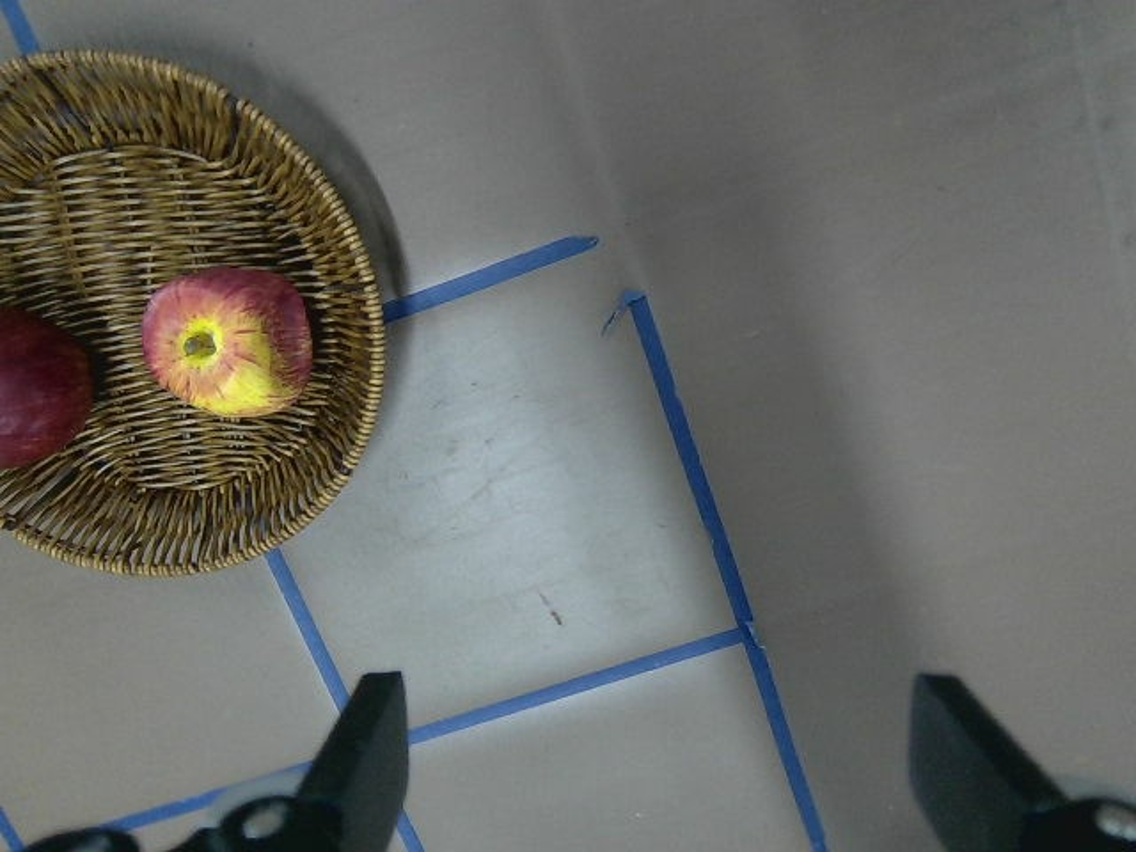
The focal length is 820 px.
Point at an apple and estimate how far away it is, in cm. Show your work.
Position in the image: (226, 336)
Endpoints: (227, 268), (227, 416)
Size in the image = 416 - 268 = 148 px
Real size ≈ 6.8 cm
Depth = focal length * real size / size in the image = 820 * 6.8 / 148 = 37.7 cm
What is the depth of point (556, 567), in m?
0.470
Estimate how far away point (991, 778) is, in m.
0.115
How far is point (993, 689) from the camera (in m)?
0.484
